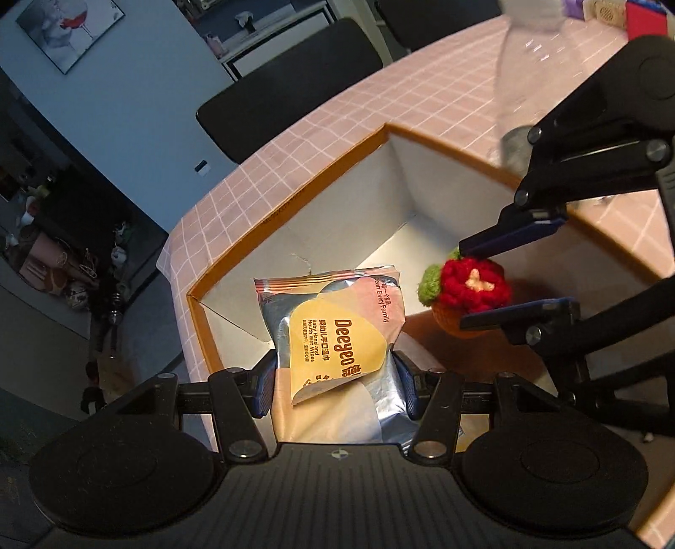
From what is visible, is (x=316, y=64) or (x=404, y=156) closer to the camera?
(x=404, y=156)

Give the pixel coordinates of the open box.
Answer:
(295, 198)

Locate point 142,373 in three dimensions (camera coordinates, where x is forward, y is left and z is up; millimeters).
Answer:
(1492, 1158, -525)

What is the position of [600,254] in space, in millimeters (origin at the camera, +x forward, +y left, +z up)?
(106, -115, 12)

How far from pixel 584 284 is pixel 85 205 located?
11.222 feet

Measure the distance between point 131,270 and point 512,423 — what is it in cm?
277.1

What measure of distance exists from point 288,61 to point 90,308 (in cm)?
243.9

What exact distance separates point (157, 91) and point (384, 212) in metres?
1.688

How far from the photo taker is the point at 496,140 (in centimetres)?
31.8

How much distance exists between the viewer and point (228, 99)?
1.674ft

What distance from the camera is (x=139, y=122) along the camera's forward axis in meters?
1.275

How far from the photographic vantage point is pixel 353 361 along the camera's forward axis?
0.131m

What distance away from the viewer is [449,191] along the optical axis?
0.673 ft

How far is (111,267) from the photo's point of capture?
221.9 cm

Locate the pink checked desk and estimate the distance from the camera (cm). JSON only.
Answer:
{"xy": [422, 105], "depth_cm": 41.0}

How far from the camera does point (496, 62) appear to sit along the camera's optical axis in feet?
1.353

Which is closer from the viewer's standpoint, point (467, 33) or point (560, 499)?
point (560, 499)

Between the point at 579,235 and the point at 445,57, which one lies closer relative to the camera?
the point at 579,235

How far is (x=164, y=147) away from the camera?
1.443 m
